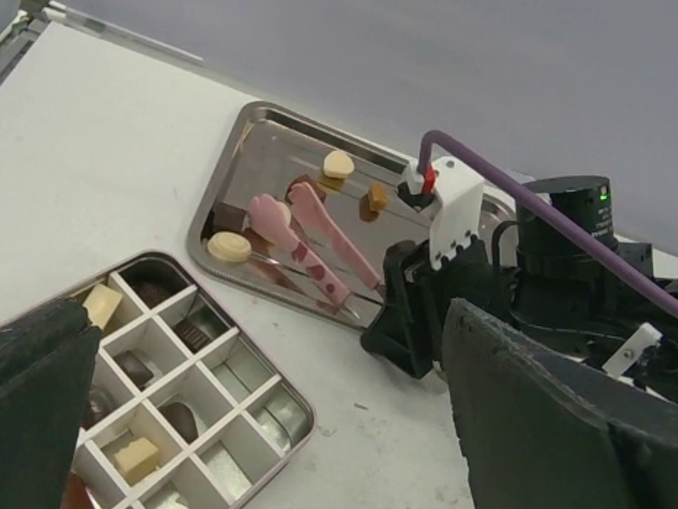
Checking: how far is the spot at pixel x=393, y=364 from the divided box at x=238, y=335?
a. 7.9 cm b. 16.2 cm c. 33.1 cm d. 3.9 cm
b
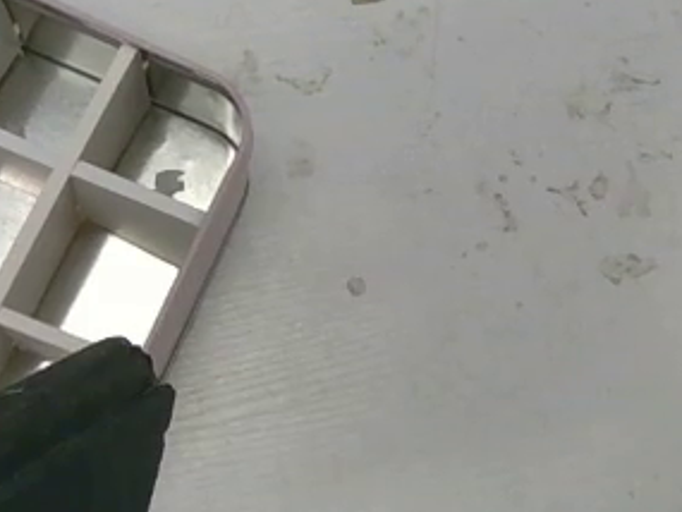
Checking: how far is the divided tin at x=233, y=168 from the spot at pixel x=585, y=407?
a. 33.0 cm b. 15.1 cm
b
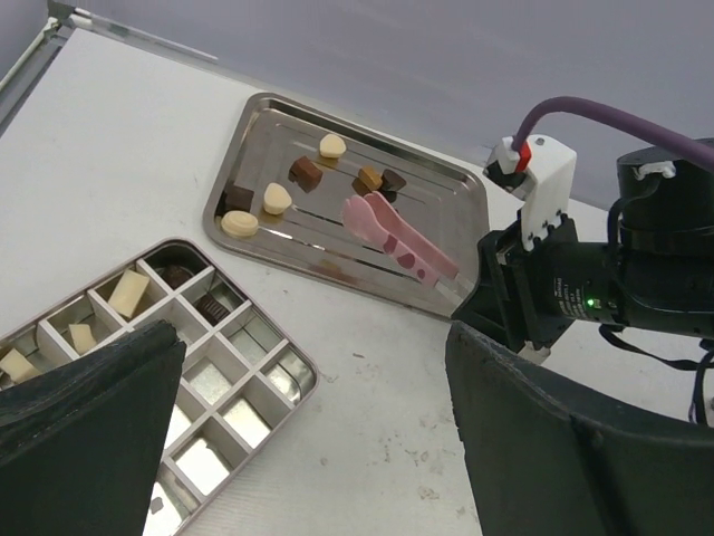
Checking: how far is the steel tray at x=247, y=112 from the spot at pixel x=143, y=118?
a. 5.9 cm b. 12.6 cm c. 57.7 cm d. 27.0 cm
b
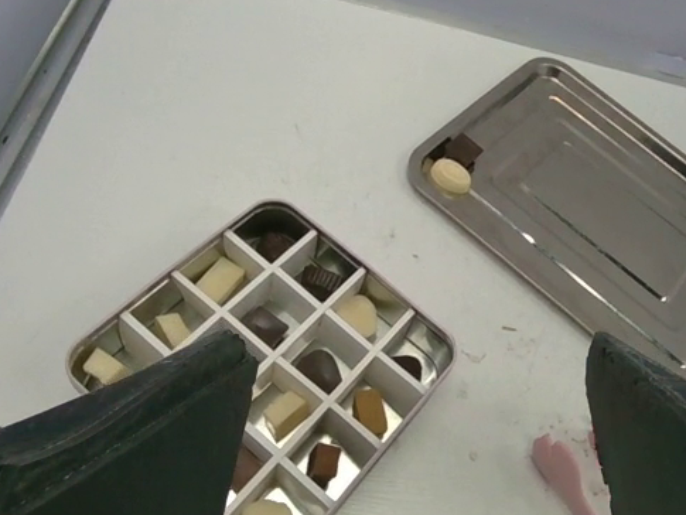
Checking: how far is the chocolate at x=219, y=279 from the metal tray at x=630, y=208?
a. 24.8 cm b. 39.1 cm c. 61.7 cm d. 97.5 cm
b
